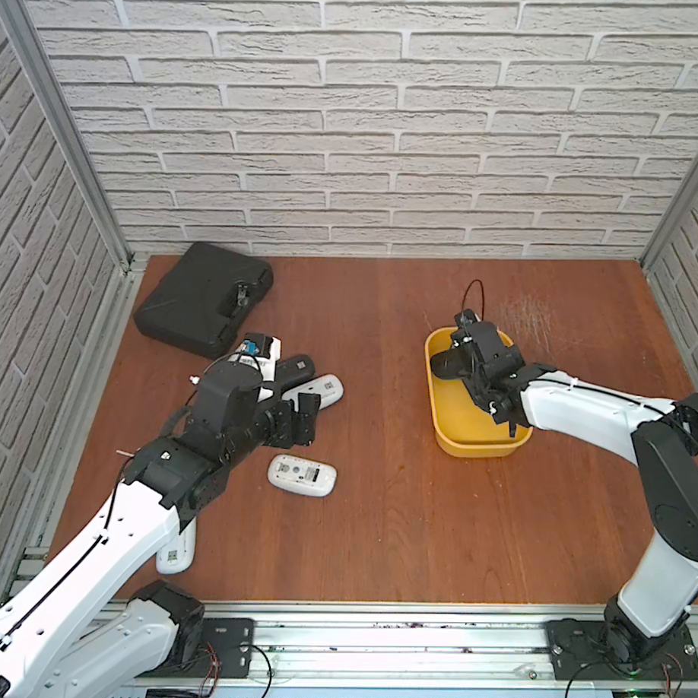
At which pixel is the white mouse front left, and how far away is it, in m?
(177, 556), 0.813 m
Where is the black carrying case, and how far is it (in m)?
(198, 306), 1.070 m
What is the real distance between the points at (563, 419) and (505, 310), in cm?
53.5
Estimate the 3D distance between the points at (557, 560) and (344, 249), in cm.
75.0
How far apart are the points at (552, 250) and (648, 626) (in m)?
0.81
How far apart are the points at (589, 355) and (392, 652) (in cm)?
64.2
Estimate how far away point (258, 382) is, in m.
0.60
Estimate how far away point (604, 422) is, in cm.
56.7
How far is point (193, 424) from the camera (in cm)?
58.8
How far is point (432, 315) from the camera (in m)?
1.14
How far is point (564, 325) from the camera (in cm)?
112.2
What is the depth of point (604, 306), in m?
1.16
